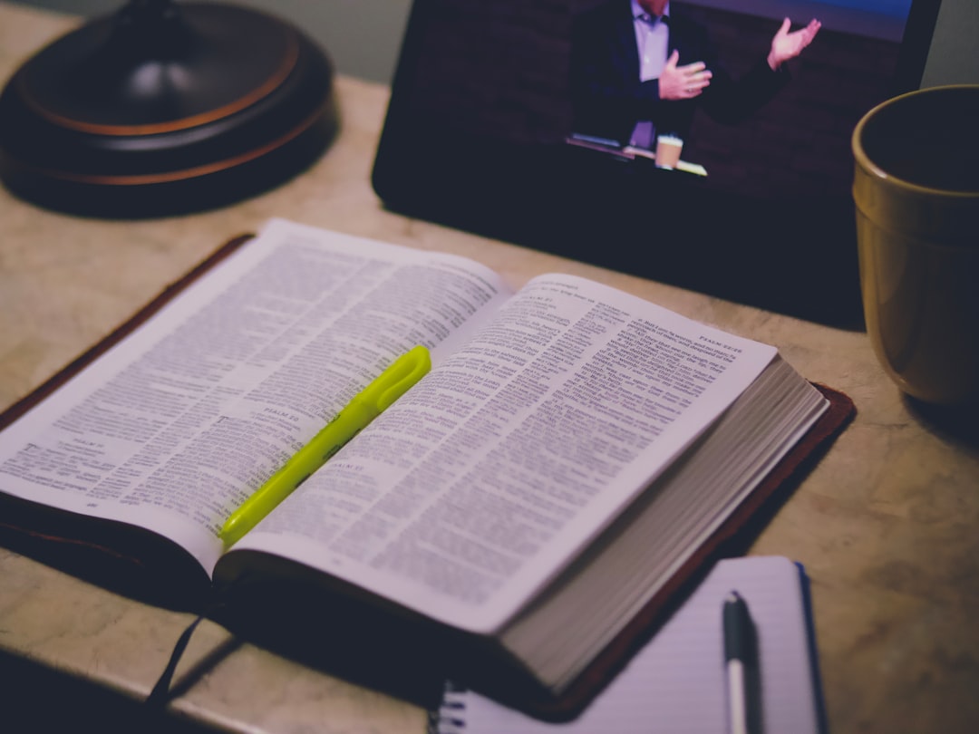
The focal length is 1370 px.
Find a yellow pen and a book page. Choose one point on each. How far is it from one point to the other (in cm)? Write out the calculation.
Yellow pen: at (330, 440), depth ≈ 57.4 cm
Book page: at (514, 451), depth ≈ 53.5 cm
Offset across the image ≈ 7.6 cm
Depth offset = 57.4 - 53.5 = 3.9 cm
Distance = √(offset across the image² + depth offset²) = √(7.6² + 3.9²) = 8.5 cm
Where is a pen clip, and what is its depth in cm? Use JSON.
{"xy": [398, 378], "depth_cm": 59.5}
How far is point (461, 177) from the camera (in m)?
0.703
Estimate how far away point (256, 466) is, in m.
0.562
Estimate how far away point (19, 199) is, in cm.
77.4
